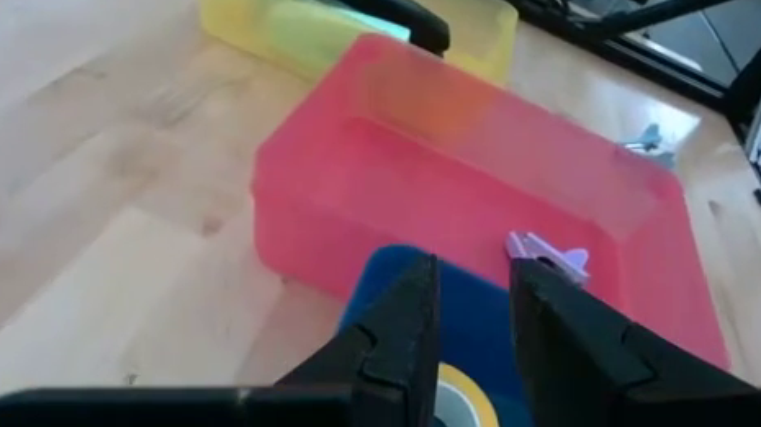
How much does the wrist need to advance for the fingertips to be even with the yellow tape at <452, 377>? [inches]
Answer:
~4.1 inches
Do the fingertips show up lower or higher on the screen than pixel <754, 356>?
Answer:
higher
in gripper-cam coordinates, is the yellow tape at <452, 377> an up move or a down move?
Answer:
down
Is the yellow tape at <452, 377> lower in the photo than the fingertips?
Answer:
yes
